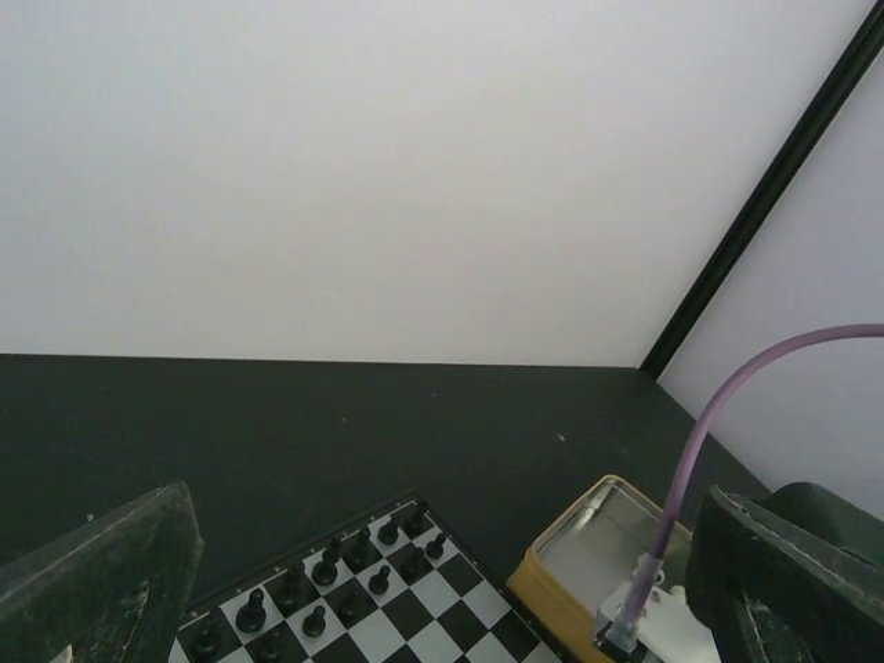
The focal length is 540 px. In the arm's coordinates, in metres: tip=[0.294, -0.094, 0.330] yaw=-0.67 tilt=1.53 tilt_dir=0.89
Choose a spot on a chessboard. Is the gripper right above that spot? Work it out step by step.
Chessboard: pixel (388, 590)
Where the gripper would land: below the image
Gap right in the image ≈ 0.052 m
Gap up in the image ≈ 0.208 m
Image right, in the arm's axes = (cos(yaw), sin(yaw)) = (cos(-0.67), sin(-0.67)) = (0.784, -0.621)
Image up, in the arm's axes = (-sin(yaw), cos(yaw)) = (0.621, 0.784)
Move = gap right × image right + gap up × image up = 0.052 × (0.784, -0.621) + 0.208 × (0.621, 0.784) = (0.170, 0.131) m
New position = tip + move = (0.294, -0.094) + (0.170, 0.131) = (0.464, 0.037) m
Distance to move = √(0.170² + 0.131²) = 0.215 m
Lined up (within 0.02 m)? 0.215 ≥ 0.02, so no
